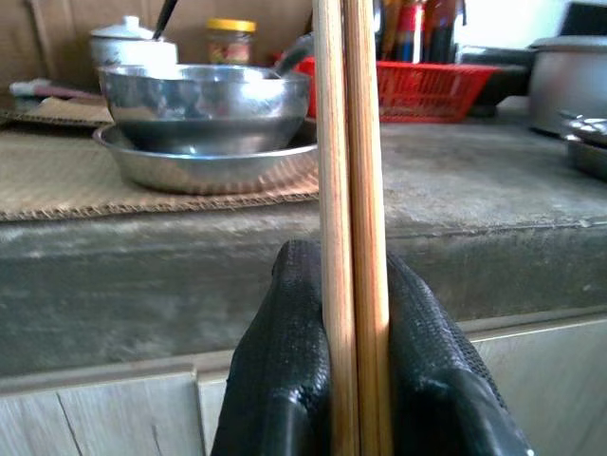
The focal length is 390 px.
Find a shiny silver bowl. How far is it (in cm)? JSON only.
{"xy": [205, 109], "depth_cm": 23.0}
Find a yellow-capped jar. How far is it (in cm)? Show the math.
Pixel: (229, 35)
Opposite edges: (208, 41), (252, 41)
Span in the image = 252 - 208 = 44 px
Physical span: about 6.8 cm
Depth = focal length * physical span / span in the image = 390 * 6.8 / 44 = 60.3 cm
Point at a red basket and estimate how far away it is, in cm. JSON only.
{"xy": [415, 92], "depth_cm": 55.6}
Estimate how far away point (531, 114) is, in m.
0.58
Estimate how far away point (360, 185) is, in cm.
7.3
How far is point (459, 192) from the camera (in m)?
0.30
